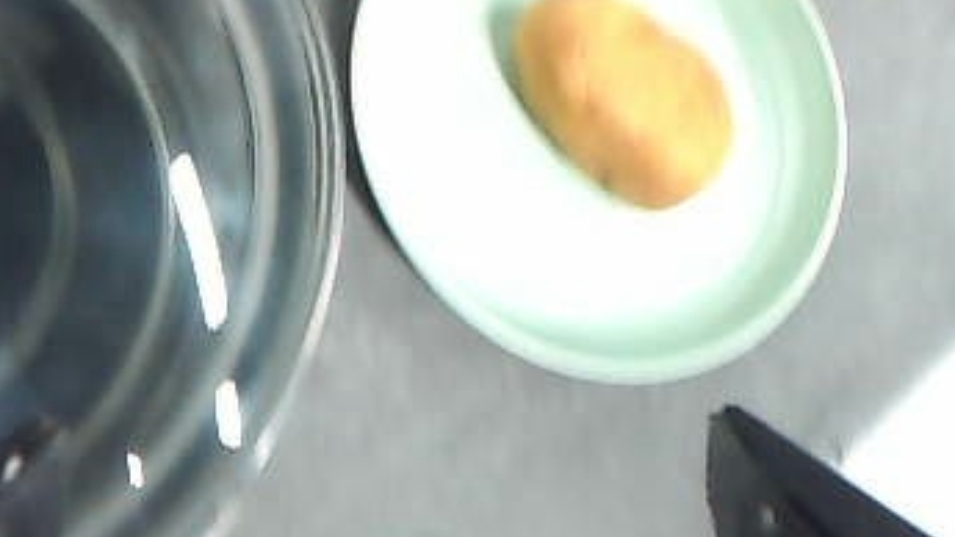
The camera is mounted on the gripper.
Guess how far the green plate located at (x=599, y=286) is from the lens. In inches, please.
18.7 inches
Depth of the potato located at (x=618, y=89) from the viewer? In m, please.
0.450 meters
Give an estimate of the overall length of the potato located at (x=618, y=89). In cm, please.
9.0 centimeters
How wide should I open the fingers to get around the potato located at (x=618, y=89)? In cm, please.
5.8 centimeters
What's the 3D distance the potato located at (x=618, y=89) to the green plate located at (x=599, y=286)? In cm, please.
7.7 centimeters
